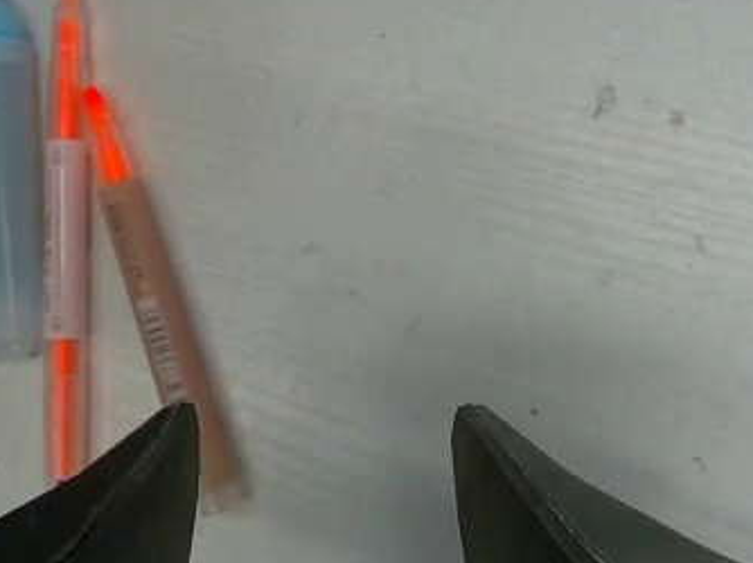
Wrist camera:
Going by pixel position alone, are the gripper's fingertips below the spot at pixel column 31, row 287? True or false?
true
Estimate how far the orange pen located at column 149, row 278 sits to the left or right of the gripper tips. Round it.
left by 4 centimeters
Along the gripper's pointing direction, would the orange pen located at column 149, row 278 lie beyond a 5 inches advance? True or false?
false
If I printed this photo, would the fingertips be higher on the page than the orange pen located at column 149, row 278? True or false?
false
